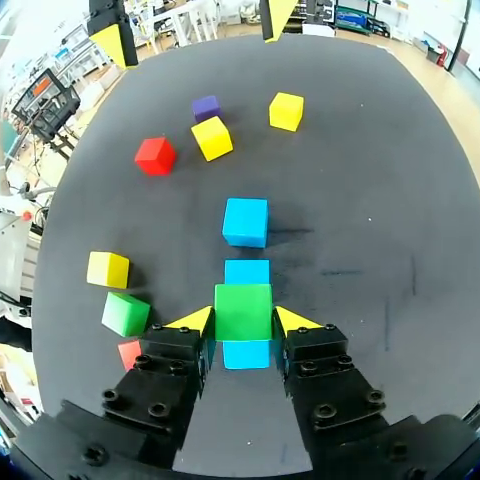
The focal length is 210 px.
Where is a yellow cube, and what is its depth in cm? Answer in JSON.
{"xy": [210, 132], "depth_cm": 18.7}
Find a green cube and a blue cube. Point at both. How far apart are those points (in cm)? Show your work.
Green cube: pixel (241, 305), depth ≈ 10.5 cm
Blue cube: pixel (246, 214), depth ≈ 15.4 cm
Offset across the image ≈ 5.1 cm
Depth offset = 15.4 - 10.5 = 4.9 cm
Straight-line distance = √(offset across the image² + depth offset²) = √(5.1² + 4.9²) = 7.1 cm
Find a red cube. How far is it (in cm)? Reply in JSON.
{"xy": [155, 159], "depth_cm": 18.6}
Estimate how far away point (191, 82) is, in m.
0.277
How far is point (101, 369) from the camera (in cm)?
14.8
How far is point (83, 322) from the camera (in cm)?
16.7
